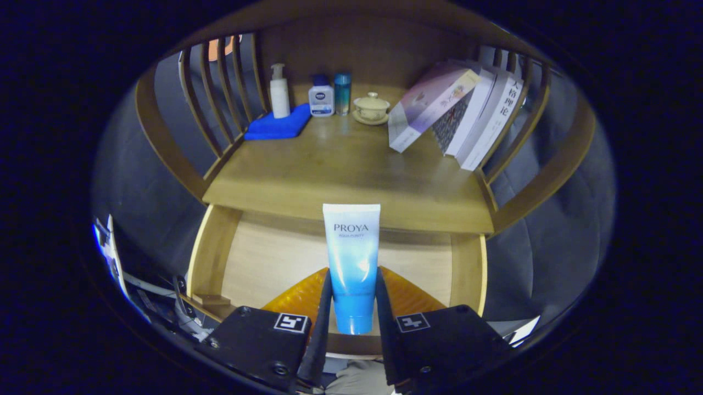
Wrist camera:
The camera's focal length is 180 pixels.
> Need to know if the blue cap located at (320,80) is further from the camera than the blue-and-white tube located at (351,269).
Yes
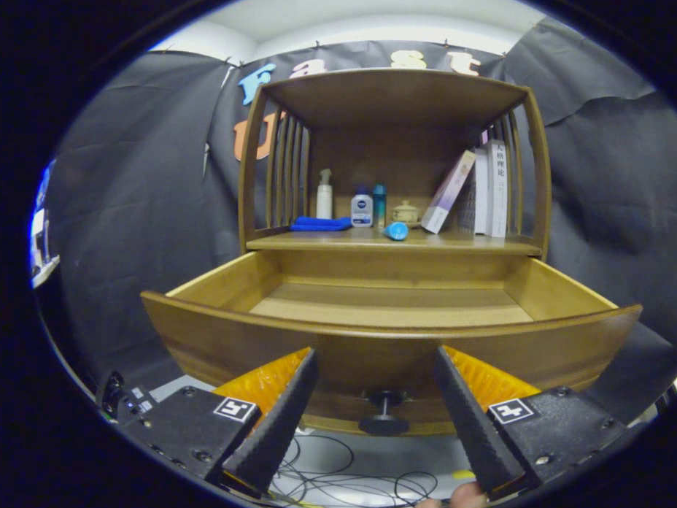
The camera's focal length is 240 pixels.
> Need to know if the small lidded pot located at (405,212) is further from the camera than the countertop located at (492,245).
Yes
